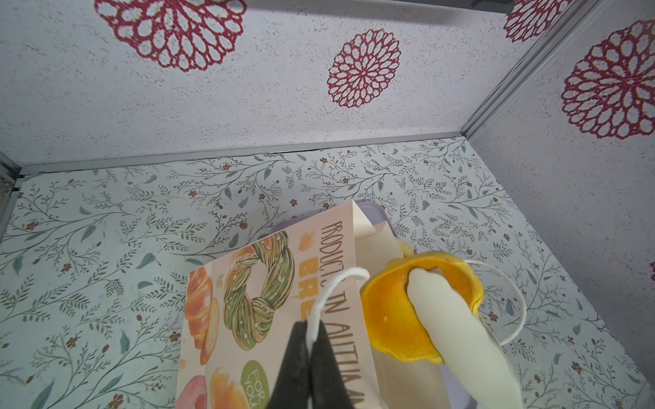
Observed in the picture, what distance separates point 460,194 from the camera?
60.8 centimetres

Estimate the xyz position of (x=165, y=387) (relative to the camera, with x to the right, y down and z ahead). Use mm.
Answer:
(-201, 246, 326)

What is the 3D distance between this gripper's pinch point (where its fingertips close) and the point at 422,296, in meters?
0.107

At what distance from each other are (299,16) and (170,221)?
422mm

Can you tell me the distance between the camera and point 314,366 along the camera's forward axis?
7.1 cm

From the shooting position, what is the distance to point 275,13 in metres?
0.384

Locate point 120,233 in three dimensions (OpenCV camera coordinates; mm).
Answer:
(-342, 52, 419)

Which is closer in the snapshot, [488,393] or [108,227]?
[488,393]

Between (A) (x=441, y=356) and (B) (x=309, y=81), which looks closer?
(A) (x=441, y=356)

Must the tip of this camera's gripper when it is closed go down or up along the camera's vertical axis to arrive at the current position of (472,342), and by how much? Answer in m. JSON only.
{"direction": "down", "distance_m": 0.032}

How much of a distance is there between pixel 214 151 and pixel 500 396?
574 mm

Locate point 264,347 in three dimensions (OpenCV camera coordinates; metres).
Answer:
(-0.037, 0.114, 0.193)

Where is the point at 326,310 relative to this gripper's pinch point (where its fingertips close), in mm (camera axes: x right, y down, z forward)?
(13, 19, 64)

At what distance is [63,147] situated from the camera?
1.519 ft

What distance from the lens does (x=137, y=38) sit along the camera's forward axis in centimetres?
35.9

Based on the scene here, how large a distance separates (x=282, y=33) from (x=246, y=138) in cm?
23.7

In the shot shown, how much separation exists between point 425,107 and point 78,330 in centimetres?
86.9

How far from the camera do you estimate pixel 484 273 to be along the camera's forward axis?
0.502 meters

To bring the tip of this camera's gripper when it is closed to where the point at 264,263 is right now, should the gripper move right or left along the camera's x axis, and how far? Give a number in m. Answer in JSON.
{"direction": "left", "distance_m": 0.045}

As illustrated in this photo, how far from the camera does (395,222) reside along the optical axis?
53.1 cm

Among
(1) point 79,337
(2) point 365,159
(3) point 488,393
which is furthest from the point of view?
(2) point 365,159

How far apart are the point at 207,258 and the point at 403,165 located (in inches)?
20.65

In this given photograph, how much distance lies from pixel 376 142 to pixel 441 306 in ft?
1.861

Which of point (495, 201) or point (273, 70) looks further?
point (495, 201)

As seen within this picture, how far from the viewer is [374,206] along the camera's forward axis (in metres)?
0.537

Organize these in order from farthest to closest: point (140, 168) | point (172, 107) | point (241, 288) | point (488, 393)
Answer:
point (140, 168) > point (172, 107) > point (241, 288) > point (488, 393)

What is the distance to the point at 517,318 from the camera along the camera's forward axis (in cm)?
46.3
